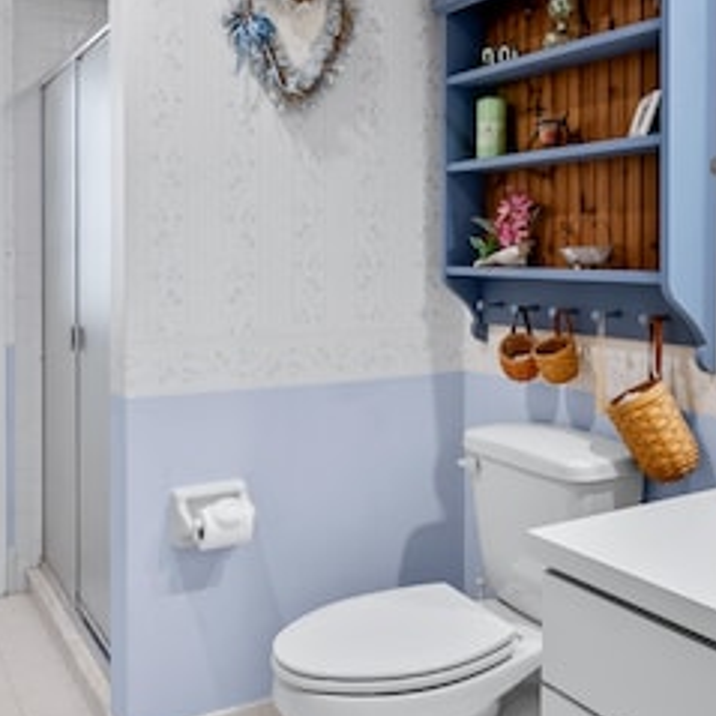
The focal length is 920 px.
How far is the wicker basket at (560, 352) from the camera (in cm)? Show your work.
Endpoints: (555, 312), (574, 381)
Real size ≈ 16.5 cm
Size in the image = √((574 − 555)² + (381 − 312)²) = 72 px
Depth = focal length × real size / size in the image = 920 × 16.5 / 72 = 210.8 cm
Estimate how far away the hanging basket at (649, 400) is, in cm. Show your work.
Endpoints: (650, 322), (693, 473)
Real size ≈ 30.4 cm
Size in the image = √((693 − 650)² + (473 − 322)²) = 157 px
Depth = focal length × real size / size in the image = 920 × 30.4 / 157 = 178.1 cm
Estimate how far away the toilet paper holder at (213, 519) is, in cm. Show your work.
Endpoints: (173, 514), (256, 514)
Real size ≈ 18.5 cm
Size in the image = 256 − 173 = 83 px
Depth = focal length × real size / size in the image = 920 × 18.5 / 83 = 205.1 cm
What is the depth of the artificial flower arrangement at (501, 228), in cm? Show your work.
Endpoints: (505, 189), (504, 266)
Real size ≈ 19.0 cm
Size in the image = √((505 − 504)² + (266 − 189)²) = 77 px
Depth = focal length × real size / size in the image = 920 × 19.0 / 77 = 227.0 cm
